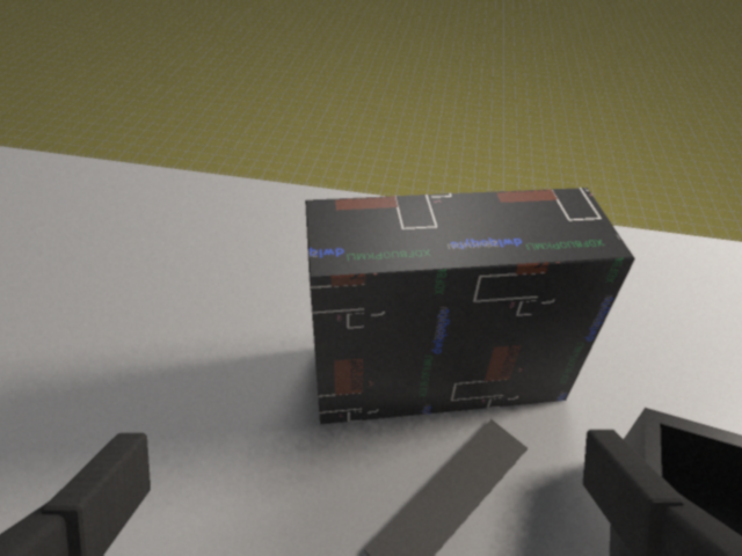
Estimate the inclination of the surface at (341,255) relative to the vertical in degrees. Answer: 90
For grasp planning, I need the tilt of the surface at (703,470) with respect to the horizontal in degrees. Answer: 90
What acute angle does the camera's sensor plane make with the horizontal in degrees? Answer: 46
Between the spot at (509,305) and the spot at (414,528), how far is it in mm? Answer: 125
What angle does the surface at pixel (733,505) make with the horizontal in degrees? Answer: 0
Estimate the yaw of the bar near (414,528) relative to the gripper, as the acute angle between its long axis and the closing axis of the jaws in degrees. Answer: 44
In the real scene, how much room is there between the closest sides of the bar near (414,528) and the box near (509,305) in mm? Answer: 9
